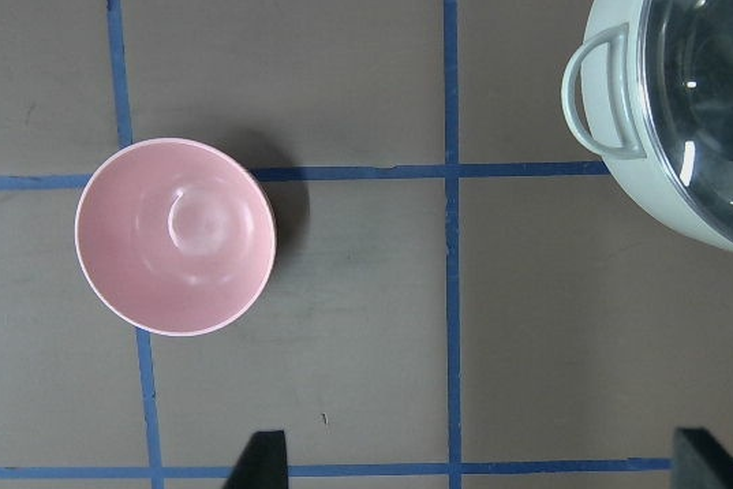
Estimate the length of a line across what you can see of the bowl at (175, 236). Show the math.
Real span ≈ 13.4 cm
Opposite edges: (175, 138), (175, 335)
Span in pixels = 335 - 138 = 197 px
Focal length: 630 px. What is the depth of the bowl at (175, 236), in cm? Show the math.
Depth = focal length × real span / span in pixels = 630 × 13.4 / 197 = 42.9 cm
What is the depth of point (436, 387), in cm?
49.5
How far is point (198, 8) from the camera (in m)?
0.453
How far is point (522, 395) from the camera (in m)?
0.495
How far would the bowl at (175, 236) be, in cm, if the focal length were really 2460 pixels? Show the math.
Depth = focal length × real span / span in pixels = 2460 × 13.4 / 197 = 167.3 cm
